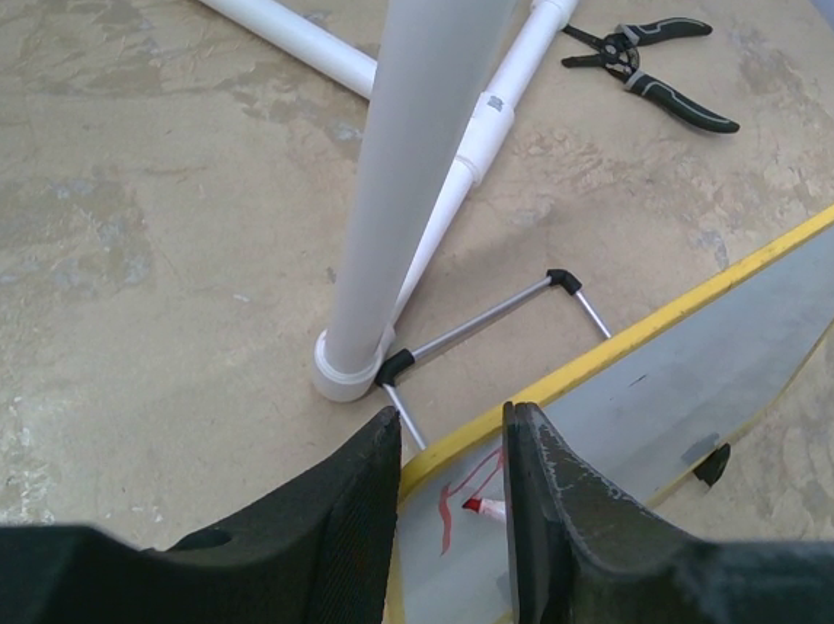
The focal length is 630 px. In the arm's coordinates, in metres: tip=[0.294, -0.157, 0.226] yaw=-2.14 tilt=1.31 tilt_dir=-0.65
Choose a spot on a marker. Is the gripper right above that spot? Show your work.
Marker: at (488, 512)
Going straight down, the gripper lands at: (457, 418)
Offset right in the image ≈ 0.021 m
Offset up in the image ≈ -0.015 m
Image right, in the arm's axes = (cos(yaw), sin(yaw)) = (cos(-2.14), sin(-2.14)) = (-0.539, -0.842)
Image up, in the arm's axes = (-sin(yaw), cos(yaw)) = (0.842, -0.539)
Move = offset right × image right + offset up × image up = 0.021 × (-0.539, -0.842) + (-0.015) × (0.842, -0.539) = (-0.024, -0.010) m
New position = tip + move = (0.294, -0.157) + (-0.024, -0.010) = (0.270, -0.167) m
Length of the move = √((-0.024)² + (-0.010)²) = 0.026 m
Lined up (within 0.02 m)? 0.026 ≥ 0.02, so no
